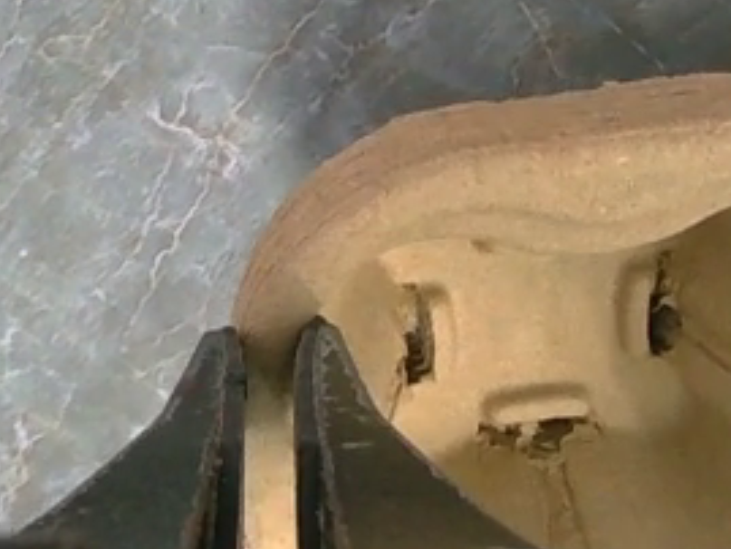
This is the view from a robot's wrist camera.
Answer this for the image: the spot at pixel 191,447 closer to the camera than the spot at pixel 593,493? True or false?
true

Camera-to-spot at pixel 254,349 range, in millimetres? Just the number.
157

Work out how far the spot at pixel 82,305 is from the camera's viewpoint. Report lengths in millimetres. Just the number.
253

Tell me the distance from the camera to the spot at pixel 463,390. Report lengths in millimetres. Just the number.
225

